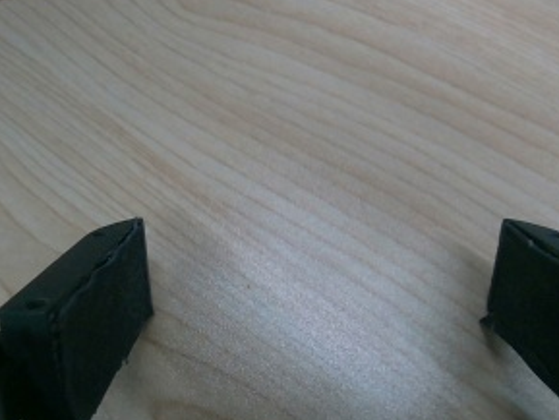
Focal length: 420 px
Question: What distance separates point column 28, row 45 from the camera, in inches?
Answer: 5.5 in

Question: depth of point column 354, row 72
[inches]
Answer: 5.2 in

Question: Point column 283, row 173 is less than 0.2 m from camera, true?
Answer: yes

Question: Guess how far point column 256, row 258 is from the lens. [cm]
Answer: 10.7 cm

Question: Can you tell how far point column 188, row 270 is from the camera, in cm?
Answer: 10.6 cm

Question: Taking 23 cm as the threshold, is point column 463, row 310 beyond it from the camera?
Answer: no

